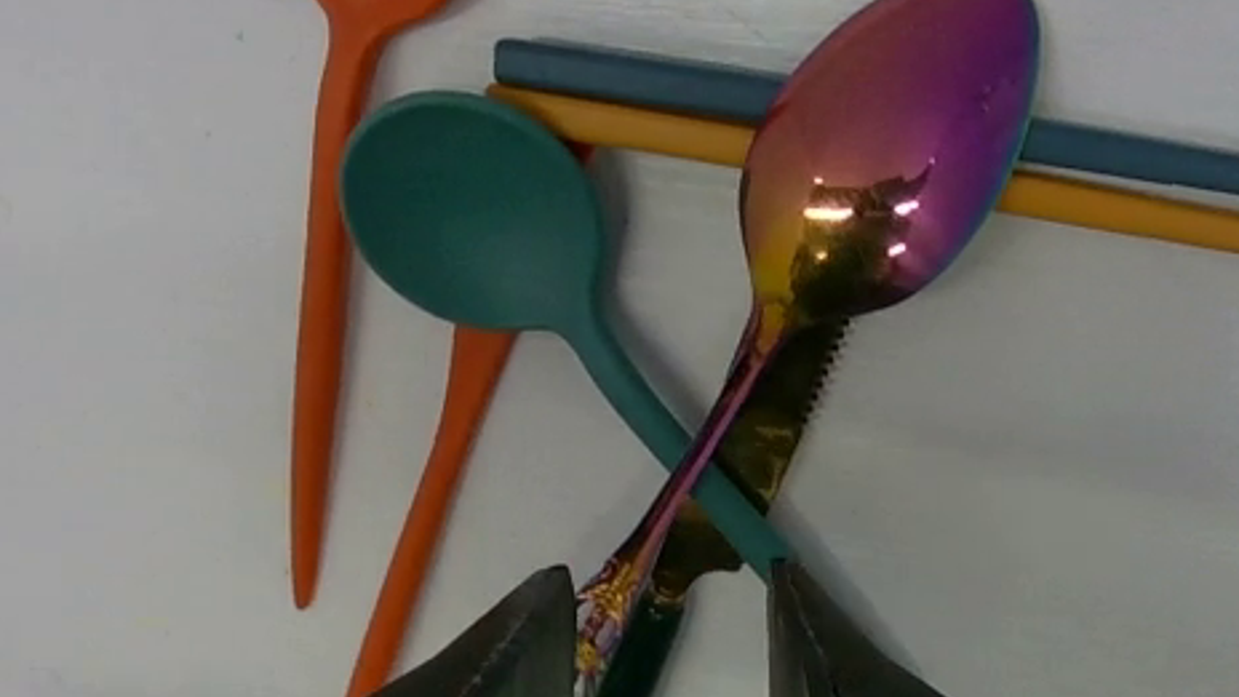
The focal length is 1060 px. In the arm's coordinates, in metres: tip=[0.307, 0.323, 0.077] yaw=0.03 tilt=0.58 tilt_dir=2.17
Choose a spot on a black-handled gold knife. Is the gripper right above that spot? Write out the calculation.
Black-handled gold knife: pixel (759, 447)
Going straight down, the gripper lands at: (757, 478)
Error right in the image ≈ 0.000 m
Error up in the image ≈ 0.006 m
Image right, in the arm's axes = (cos(yaw), sin(yaw)) = (cos(0.03), sin(0.03)) = (1.000, 0.030)
Image up, in the arm's axes = (-sin(yaw), cos(yaw)) = (-0.030, 1.000)
Move = error right × image right + error up × image up = 0.000 × (1.000, 0.030) + 0.006 × (-0.030, 1.000) = (0.000, 0.006) m
New position = tip + move = (0.307, 0.323) + (0.000, 0.006) = (0.307, 0.329) m
Distance to move = √(0.000² + 0.006²) = 0.006 m
Lined up (within 0.02 m)? 0.006 < 0.02, so yes
